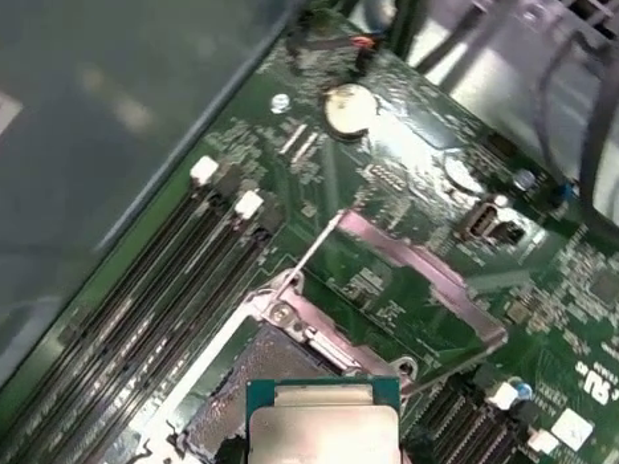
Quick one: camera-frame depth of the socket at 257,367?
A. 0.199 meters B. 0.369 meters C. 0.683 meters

A.

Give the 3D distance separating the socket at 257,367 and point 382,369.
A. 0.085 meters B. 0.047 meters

B.

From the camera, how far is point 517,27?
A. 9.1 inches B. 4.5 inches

A.

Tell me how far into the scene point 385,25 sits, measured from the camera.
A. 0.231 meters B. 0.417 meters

A.

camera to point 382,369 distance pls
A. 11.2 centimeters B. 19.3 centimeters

B.

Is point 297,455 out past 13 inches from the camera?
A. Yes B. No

B.

